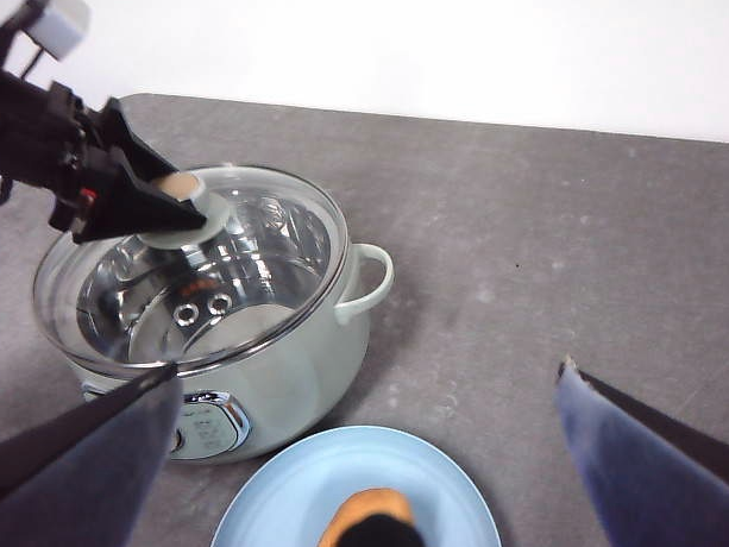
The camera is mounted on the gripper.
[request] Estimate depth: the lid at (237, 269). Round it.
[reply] I'd say 21 inches.
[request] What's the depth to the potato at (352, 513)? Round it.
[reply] The potato at (352, 513) sits about 14 inches away.
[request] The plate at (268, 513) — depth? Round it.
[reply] Somewhere near 16 inches.
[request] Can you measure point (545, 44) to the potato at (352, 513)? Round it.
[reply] About 23 inches apart.
